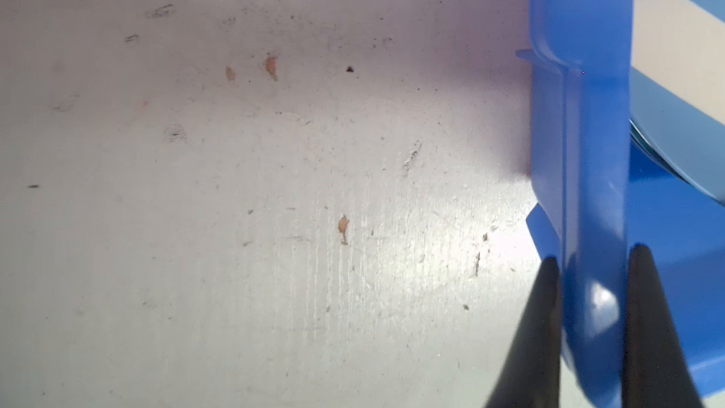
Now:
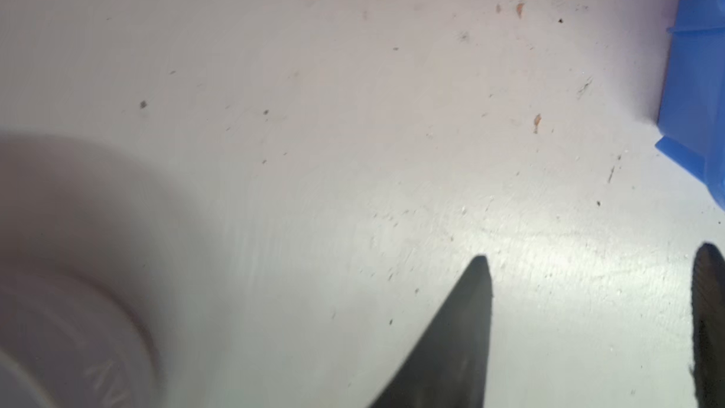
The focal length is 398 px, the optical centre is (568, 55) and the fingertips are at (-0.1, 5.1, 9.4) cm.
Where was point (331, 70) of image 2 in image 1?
out of view
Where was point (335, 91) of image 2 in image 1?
out of view
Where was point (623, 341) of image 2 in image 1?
out of view
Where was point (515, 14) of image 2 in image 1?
[265, 76]
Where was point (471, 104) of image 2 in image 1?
[214, 237]
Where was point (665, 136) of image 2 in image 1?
[538, 204]
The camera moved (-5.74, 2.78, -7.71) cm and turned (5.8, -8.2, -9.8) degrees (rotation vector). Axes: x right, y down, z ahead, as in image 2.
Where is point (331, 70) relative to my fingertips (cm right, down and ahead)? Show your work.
Same point in image 1: out of view, so can't triangulate
Estimated depth ≈ 21.5 cm
Right of the camera = (x − centre x) × depth ÷ focal length = (331 − 568) × 21.5 ÷ 398 = -12.8 cm
Down from the camera = (y − centre y) × depth ÷ focal length = (70 − 55) × 21.5 ÷ 398 = 0.8 cm
From the fingertips = (right, down, depth) − fingertips = (-12.8, 0.8, 21.5) − (-0.1, 5.1, 9.4) = (-12.7, -4.3, 12.1) cm
If I closed now, would that point be between the fingertips? no
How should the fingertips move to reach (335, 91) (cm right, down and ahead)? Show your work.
Same point in image 1: out of view, so can't triangulate
Estimated depth ≈ 21.5 cm
Right of the camera = (x − centre x) × depth ÷ focal length = (335 − 568) × 21.5 ÷ 398 = -12.6 cm
Down from the camera = (y − centre y) × depth ÷ focal length = (91 − 55) × 21.5 ÷ 398 = 1.9 cm
From the fingertips = (right, down, depth) − fingertips = (-12.6, 1.9, 21.5) − (-0.1, 5.1, 9.4) = (-12.5, -3.2, 12.1) cm
If I closed now, would that point be between the fingertips? no
